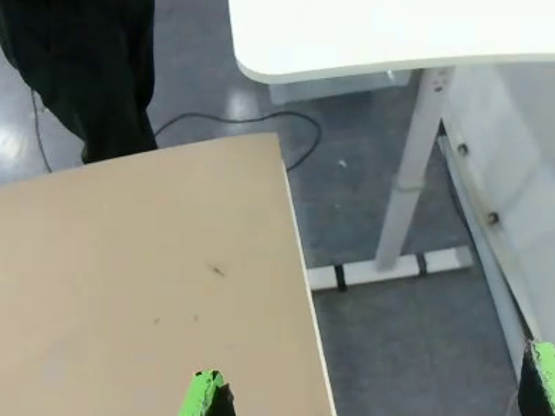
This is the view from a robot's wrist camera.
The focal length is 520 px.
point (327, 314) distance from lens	1.21 m
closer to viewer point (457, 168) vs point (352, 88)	point (457, 168)
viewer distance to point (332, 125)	1.51 m
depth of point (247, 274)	0.43 m
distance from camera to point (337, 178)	1.41 m
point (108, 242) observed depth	0.46 m
